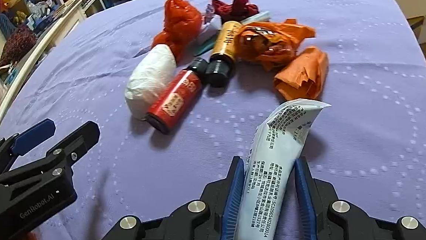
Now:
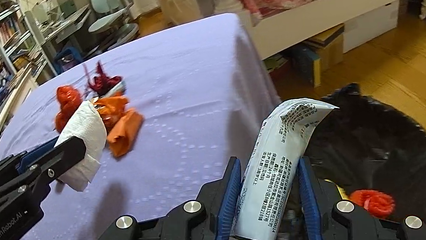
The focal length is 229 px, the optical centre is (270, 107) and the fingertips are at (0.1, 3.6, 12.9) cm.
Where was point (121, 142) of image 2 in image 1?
[307, 88]
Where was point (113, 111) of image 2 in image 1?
[294, 43]
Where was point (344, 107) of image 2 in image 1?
out of view
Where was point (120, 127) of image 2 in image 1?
[308, 68]
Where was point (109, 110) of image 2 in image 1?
[288, 39]
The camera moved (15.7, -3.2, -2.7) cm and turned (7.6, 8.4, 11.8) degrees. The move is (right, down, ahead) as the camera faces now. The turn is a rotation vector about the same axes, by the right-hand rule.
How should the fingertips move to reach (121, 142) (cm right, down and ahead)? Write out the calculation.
Match in image 1: (307, 88)
Lens distortion: too large to triangulate
Estimated depth ≈ 19.5 cm
Right of the camera ≈ -15.2 cm
Down from the camera ≈ 3.6 cm
Offset = (right, down, depth) − fingertips = (-15.2, 3.6, 19.5) − (0.1, 3.6, 12.9) = (-15.3, 0.0, 6.6) cm
Between the fingers? no
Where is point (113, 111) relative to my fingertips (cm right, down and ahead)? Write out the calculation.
Match in image 1: (294, 43)
Lens distortion: too large to triangulate
Estimated depth ≈ 20.8 cm
Right of the camera ≈ -17.2 cm
Down from the camera ≈ 0.4 cm
Offset = (right, down, depth) − fingertips = (-17.2, 0.4, 20.8) − (0.1, 3.6, 12.9) = (-17.3, -3.2, 7.9) cm
Between the fingers? no
